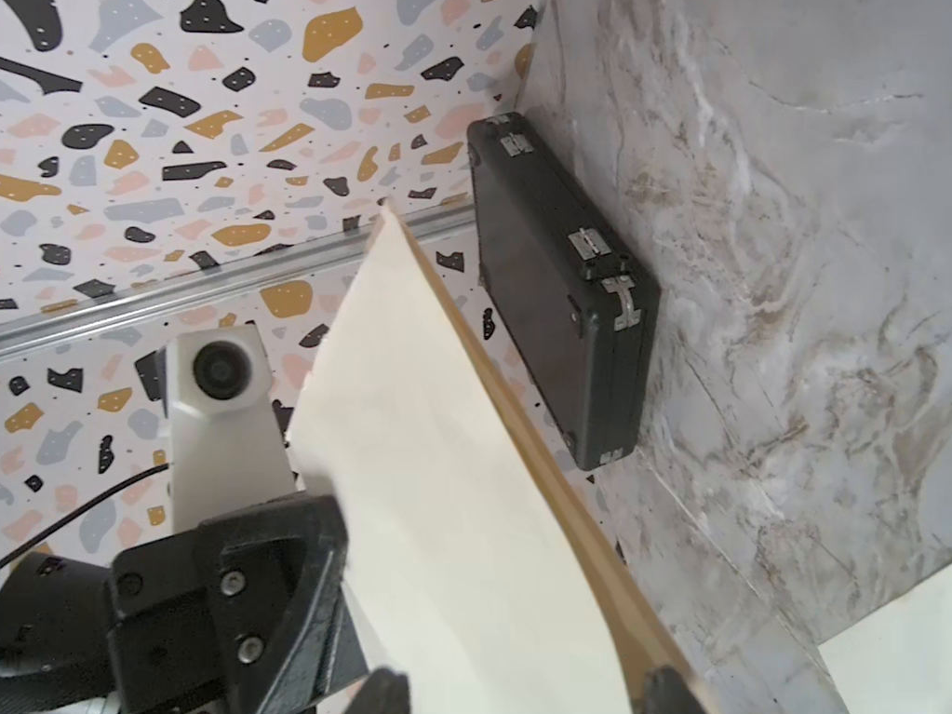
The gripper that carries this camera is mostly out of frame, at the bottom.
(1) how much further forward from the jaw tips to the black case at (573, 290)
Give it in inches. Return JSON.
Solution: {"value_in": 15.2}
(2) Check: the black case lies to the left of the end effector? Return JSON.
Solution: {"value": false}
